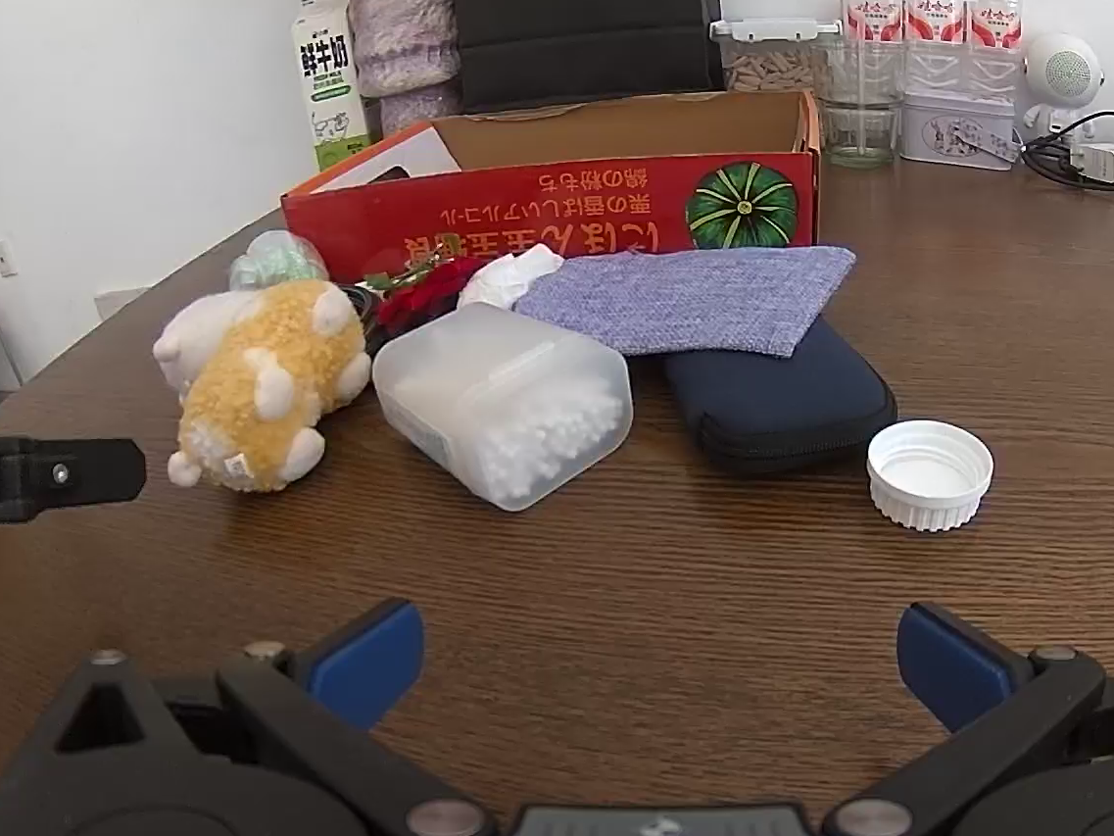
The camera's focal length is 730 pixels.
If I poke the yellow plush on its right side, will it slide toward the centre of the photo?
no

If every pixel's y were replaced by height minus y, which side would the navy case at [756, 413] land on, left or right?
right

